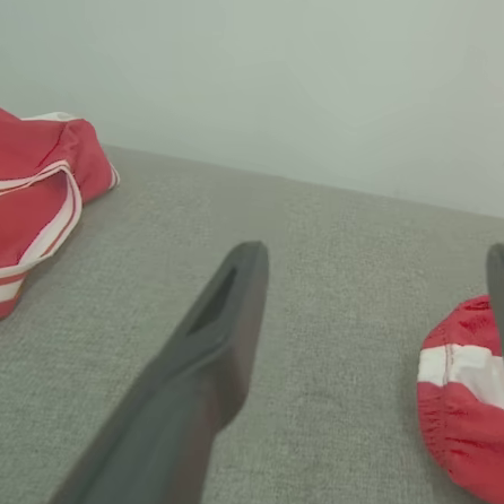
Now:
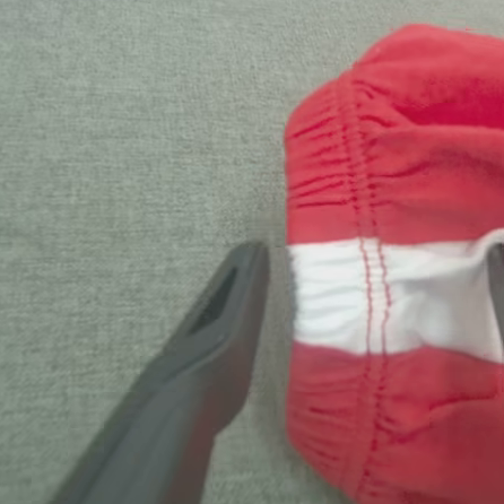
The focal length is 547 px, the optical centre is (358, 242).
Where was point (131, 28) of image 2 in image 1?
[373, 283]
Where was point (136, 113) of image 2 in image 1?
[381, 336]
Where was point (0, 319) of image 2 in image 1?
[324, 440]
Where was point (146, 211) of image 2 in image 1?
[391, 395]
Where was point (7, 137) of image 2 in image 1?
[319, 342]
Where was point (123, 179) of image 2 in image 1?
[378, 374]
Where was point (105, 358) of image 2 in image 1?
[375, 471]
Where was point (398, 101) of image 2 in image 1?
out of view
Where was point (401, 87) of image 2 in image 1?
out of view
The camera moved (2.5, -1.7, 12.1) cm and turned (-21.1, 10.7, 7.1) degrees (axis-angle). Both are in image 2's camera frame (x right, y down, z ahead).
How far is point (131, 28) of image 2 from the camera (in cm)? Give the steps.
In image 1: (373, 283)
Lens distortion: small
Without the rotation = (373, 283) rotated by (21.1, -10.7, -7.1) degrees = (260, 80)
Shift in x = 260 − 131 = 129 px
Pixels from centre = 260 − 358 = -98 px
Depth = (focal length × move right − pixels from centre × move ahead) / shift = (547 × 2.5 − (-98) × 12.1) / 129 = (1367.5 − (-1185.8)) / 129 = 2553.3 / 129 = 19.8 cm
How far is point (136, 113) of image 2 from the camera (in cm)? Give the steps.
In image 1: (381, 336)
Lens distortion: small
Without the rotation = (381, 336) rotated by (21.1, -10.7, -7.1) degrees = (276, 135)
Shift in x = 276 − 136 = 140 px
Pixels from centre = 276 − 358 = -82 px
Depth = (focal length × move right − pixels from centre × move ahead) / shift = (547 × 2.5 − (-82) × 12.1) / 140 = (1367.5 − (-992.2)) / 140 = 2359.7 / 140 = 16.9 cm
